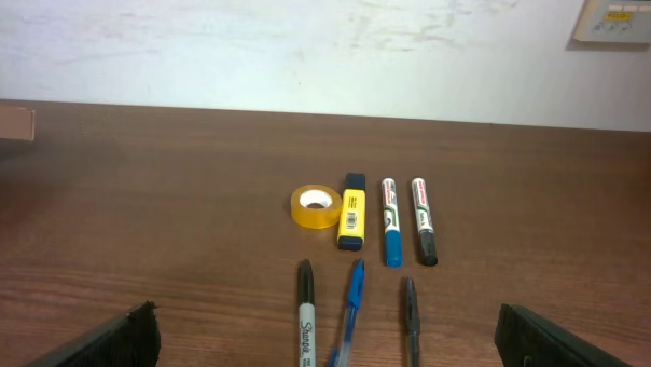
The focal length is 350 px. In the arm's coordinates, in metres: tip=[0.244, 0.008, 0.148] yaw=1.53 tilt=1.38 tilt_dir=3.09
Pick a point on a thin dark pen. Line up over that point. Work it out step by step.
Thin dark pen: pixel (410, 325)
Where the gripper would land: below the image
Offset right in the image ≈ 0.067 m
Offset up in the image ≈ 0.106 m
Image right, in the arm's axes = (cos(yaw), sin(yaw)) = (cos(1.53), sin(1.53)) = (0.041, 0.999)
Image up, in the arm's axes = (-sin(yaw), cos(yaw)) = (-0.999, 0.041)
Move = offset right × image right + offset up × image up = 0.067 × (0.041, 0.999) + 0.106 × (-0.999, 0.041) = (-0.103, 0.071) m
New position = tip + move = (0.244, 0.008) + (-0.103, 0.071) = (0.141, 0.079) m
Length of the move = √((-0.103)² + 0.071²) = 0.125 m
Lined up already (within 0.02 m)? 0.125 ≥ 0.02, so no
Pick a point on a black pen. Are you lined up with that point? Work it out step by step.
Black pen: pixel (304, 325)
Where the gripper would land: below the image
Offset right in the image ≈ -0.015 m
Offset up in the image ≈ 0.101 m
Image right, in the arm's axes = (cos(yaw), sin(yaw)) = (cos(1.53), sin(1.53)) = (0.041, 0.999)
Image up, in the arm's axes = (-sin(yaw), cos(yaw)) = (-0.999, 0.041)
Move = offset right × image right + offset up × image up = -0.015 × (0.041, 0.999) + 0.101 × (-0.999, 0.041) = (-0.102, -0.011) m
New position = tip + move = (0.244, 0.008) + (-0.102, -0.011) = (0.142, -0.003) m
Length of the move = √((-0.102)² + (-0.011)²) = 0.103 m
Lined up (within 0.02 m)? 0.103 ≥ 0.02, so no
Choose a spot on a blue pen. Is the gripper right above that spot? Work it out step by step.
Blue pen: pixel (347, 317)
Where the gripper would land: below the image
Offset right in the image ≈ 0.017 m
Offset up in the image ≈ 0.111 m
Image right, in the arm's axes = (cos(yaw), sin(yaw)) = (cos(1.53), sin(1.53)) = (0.041, 0.999)
Image up, in the arm's axes = (-sin(yaw), cos(yaw)) = (-0.999, 0.041)
Move = offset right × image right + offset up × image up = 0.017 × (0.041, 0.999) + 0.111 × (-0.999, 0.041) = (-0.110, 0.022) m
New position = tip + move = (0.244, 0.008) + (-0.110, 0.022) = (0.134, 0.030) m
Length of the move = √((-0.110)² + 0.022²) = 0.112 m
Lined up (within 0.02 m)? 0.112 ≥ 0.02, so no
